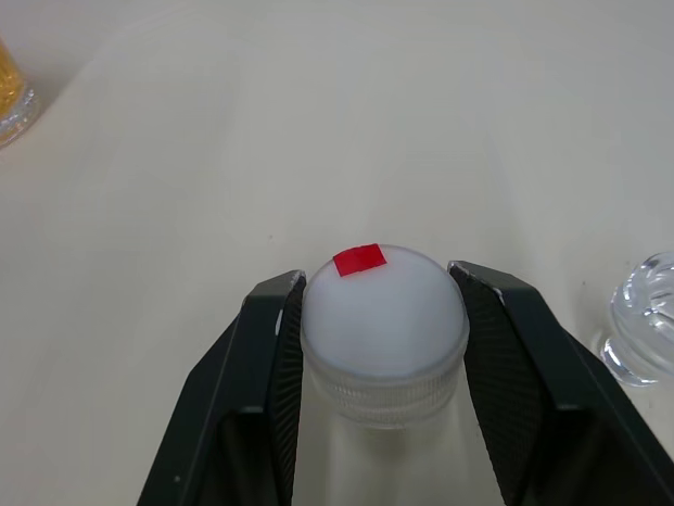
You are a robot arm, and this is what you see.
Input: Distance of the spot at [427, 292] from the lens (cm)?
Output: 8.6
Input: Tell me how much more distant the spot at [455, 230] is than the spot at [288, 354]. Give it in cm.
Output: 7.0
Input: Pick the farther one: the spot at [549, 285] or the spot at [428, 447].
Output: spot at [549, 285]
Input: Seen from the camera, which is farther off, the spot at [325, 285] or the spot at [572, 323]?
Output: spot at [572, 323]
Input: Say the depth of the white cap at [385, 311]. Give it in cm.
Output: 8.2
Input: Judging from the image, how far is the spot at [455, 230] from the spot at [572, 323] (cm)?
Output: 4.4
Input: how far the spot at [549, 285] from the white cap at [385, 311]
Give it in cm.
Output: 7.0
